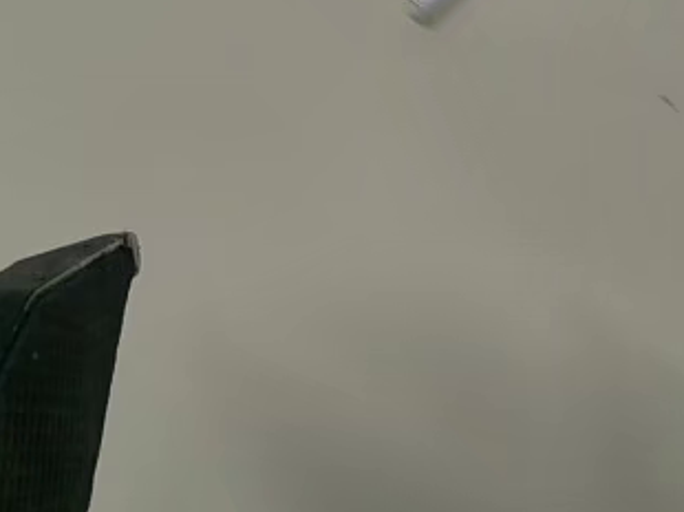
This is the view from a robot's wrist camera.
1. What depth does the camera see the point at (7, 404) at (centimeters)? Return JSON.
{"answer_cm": 7}
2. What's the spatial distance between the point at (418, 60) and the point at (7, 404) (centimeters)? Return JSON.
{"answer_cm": 15}
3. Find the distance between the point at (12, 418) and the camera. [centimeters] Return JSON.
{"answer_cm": 7}
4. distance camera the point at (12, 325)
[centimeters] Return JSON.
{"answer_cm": 7}
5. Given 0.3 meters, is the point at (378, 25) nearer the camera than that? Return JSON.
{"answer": true}
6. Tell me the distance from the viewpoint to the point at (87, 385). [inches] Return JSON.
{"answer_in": 3}
